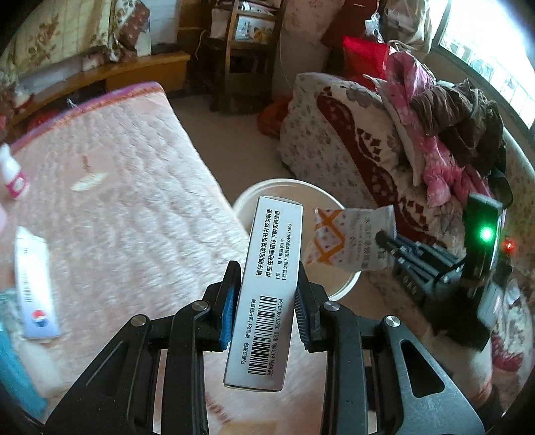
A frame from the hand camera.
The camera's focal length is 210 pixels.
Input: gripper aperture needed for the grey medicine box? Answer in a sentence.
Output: From the image, the width of the grey medicine box is estimated at 2.5 centimeters.
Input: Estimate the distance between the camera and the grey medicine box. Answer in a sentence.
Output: The grey medicine box lies at roughly 9.1 centimeters from the camera.
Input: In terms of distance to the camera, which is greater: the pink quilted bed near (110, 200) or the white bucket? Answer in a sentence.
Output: When the pink quilted bed and the white bucket are compared by camera distance, the farther is the white bucket.
